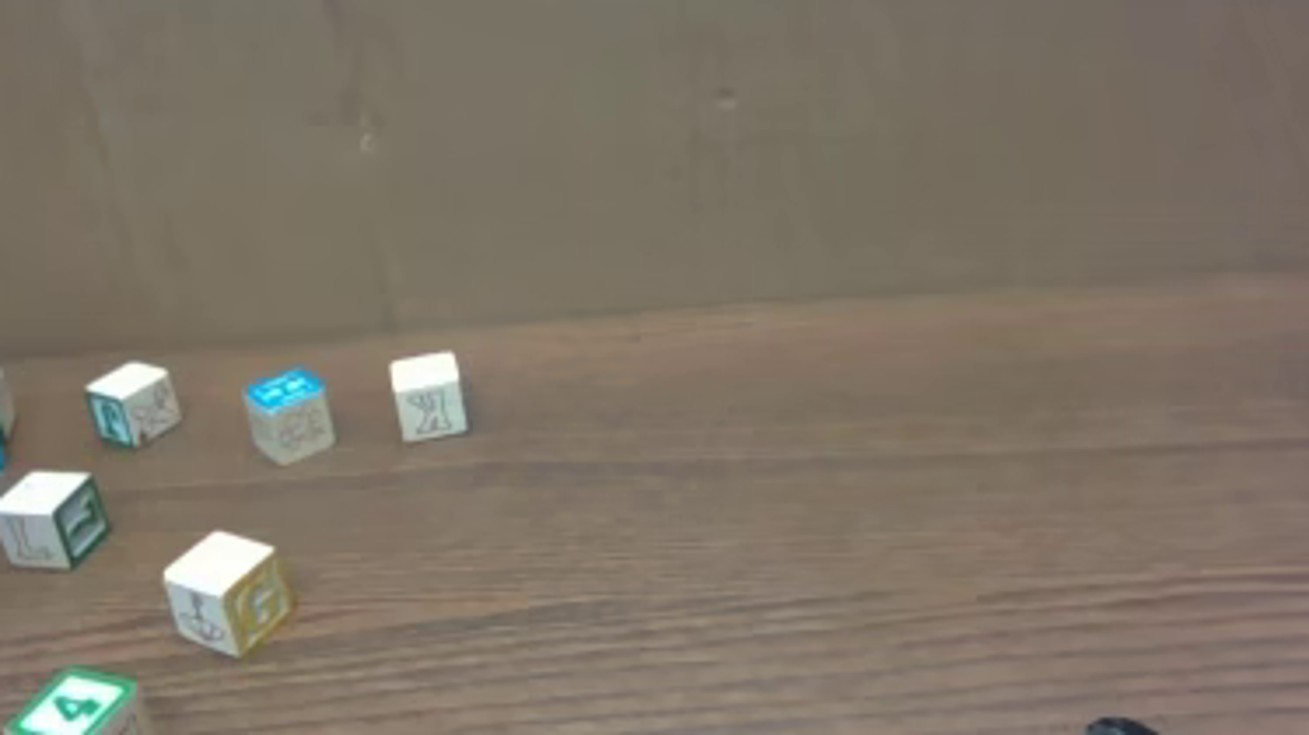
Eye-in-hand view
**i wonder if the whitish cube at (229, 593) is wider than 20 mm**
yes

